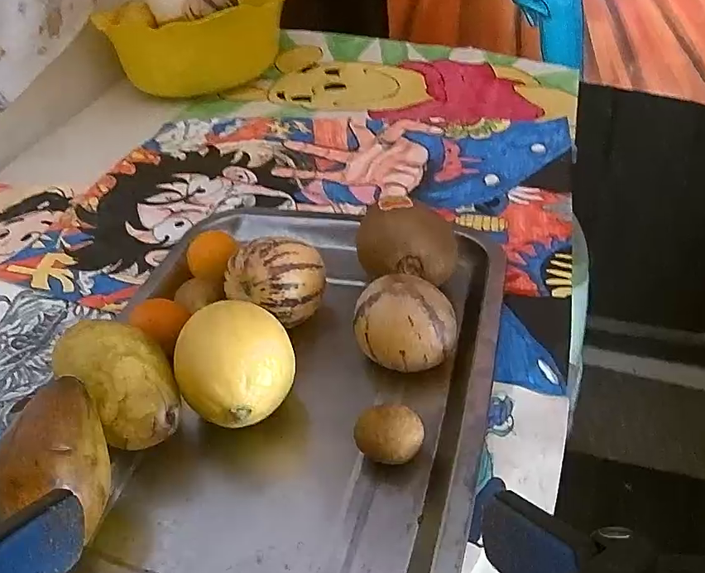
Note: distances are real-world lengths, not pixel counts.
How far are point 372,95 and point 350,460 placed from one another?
0.427m

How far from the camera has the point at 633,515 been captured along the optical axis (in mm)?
879

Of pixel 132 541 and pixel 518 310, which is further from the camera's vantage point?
pixel 518 310

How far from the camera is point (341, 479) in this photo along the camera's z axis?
25.8 cm

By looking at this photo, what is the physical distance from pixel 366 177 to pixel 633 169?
673 mm

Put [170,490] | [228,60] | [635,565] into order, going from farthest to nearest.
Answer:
[228,60] → [170,490] → [635,565]

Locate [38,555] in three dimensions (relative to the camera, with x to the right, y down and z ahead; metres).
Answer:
(-0.056, 0.048, 0.094)

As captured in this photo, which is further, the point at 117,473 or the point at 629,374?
the point at 629,374

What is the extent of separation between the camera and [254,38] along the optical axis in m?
0.581

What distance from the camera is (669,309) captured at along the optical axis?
1087mm

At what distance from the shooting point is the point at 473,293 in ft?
1.127

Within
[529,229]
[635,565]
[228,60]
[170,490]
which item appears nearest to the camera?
[635,565]

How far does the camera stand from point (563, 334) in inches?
12.60

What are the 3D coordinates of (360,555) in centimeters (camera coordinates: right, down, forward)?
(0.5, 10.5, 22.9)

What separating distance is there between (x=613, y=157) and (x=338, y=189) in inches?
26.46

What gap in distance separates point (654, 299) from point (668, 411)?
21.1cm

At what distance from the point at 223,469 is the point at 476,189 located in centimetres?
27.2

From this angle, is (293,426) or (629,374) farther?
(629,374)

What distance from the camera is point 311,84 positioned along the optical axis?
2.089ft

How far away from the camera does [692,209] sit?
0.952 metres

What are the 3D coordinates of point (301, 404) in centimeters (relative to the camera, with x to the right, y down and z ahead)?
(-2.4, 5.6, 29.2)

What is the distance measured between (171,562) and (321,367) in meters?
0.124

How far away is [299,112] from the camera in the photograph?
555 millimetres
